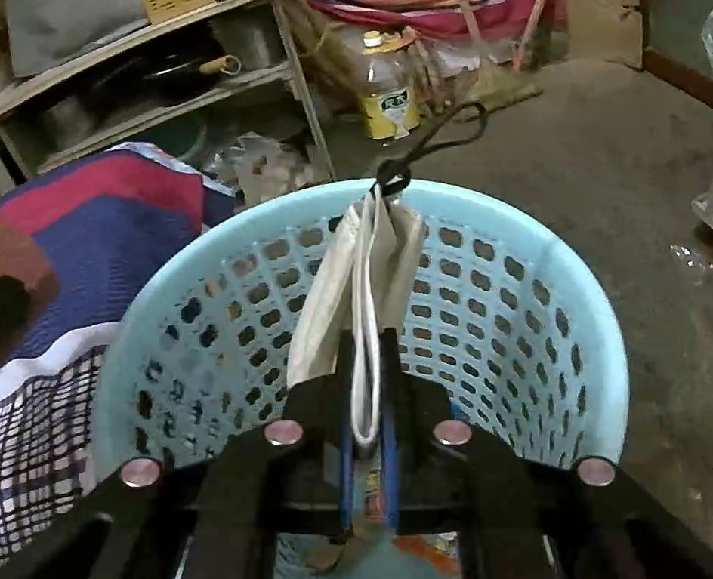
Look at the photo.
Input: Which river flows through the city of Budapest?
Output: The Danube flows through Budapest.
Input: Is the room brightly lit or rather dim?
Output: The room is rather dim, with dull lighting.
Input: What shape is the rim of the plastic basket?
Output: Round
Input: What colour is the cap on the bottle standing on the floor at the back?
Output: Yellow
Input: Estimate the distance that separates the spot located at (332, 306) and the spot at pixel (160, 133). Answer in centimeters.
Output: Close to 111.8 centimetres.
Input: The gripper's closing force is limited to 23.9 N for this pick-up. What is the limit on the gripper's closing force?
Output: 23.9 N
